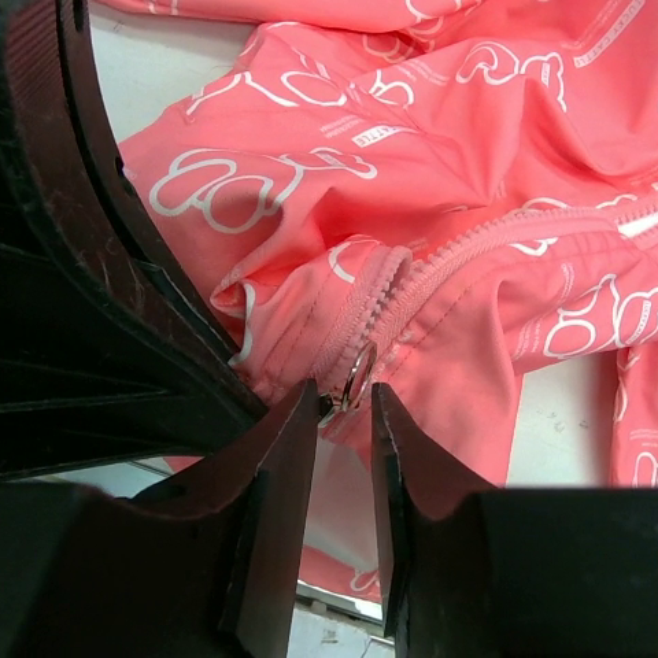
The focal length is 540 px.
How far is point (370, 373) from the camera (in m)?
0.150
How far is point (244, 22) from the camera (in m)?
0.264
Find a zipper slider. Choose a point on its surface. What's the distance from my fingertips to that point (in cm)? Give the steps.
Where the fingertips would meet: at (343, 396), depth ≈ 14.9 cm
Zipper slider: at (333, 403), depth ≈ 15.1 cm
Ahead = object depth - fingertip depth = 15.1 - 14.9 = 0.2 cm
Right of the fingertips ≈ -0.3 cm
Down from the fingertips ≈ 0.2 cm
Straight-line distance = √(ahead² + right² + down²) = √(0.2² + (-0.3)² + 0.2²) = 0.4 cm
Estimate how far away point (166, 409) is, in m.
0.133
